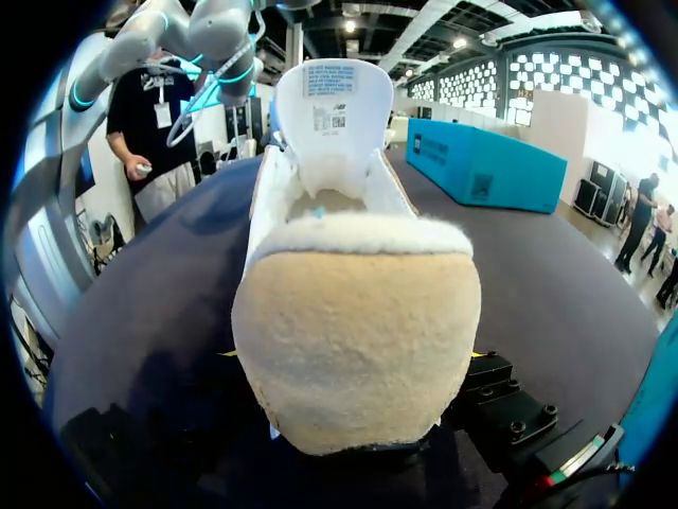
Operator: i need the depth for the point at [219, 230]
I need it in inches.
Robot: Depth: 11.1 inches.
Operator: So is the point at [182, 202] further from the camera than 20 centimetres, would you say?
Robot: yes
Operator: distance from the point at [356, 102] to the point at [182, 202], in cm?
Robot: That's roughly 51.4 centimetres.
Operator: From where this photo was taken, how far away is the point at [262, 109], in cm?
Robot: Estimated at 384.7 centimetres.
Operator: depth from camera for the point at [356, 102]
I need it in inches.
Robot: 4.7 inches or so.
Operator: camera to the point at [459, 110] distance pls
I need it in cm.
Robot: 475.8 centimetres or so.
